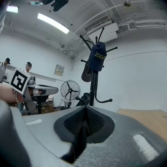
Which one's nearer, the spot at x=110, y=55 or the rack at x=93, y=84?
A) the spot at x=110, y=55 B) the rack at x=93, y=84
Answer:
B
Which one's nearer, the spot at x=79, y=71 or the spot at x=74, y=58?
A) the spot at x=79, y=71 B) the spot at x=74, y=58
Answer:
A
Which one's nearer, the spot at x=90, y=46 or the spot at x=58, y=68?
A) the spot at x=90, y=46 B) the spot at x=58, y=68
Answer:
A
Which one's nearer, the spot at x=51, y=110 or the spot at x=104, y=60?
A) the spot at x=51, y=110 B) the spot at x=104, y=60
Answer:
B
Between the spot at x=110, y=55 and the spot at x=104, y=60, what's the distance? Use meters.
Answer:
0.3 m
